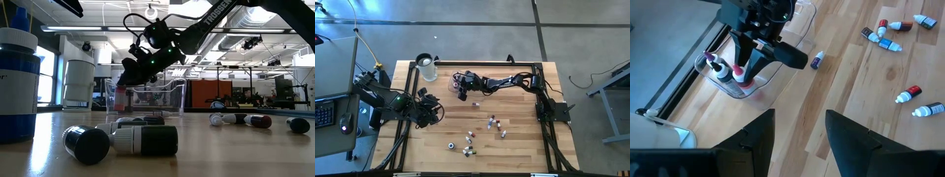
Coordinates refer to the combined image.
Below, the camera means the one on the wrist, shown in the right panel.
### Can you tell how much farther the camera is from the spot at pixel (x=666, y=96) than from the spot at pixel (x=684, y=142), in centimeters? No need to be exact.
Approximately 125 centimetres

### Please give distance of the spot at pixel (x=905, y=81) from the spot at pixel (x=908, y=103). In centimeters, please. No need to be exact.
Approximately 5 centimetres

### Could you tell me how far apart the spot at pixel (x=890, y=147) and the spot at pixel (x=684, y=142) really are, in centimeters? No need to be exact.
Approximately 43 centimetres

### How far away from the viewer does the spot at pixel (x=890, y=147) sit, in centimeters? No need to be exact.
Approximately 6 centimetres

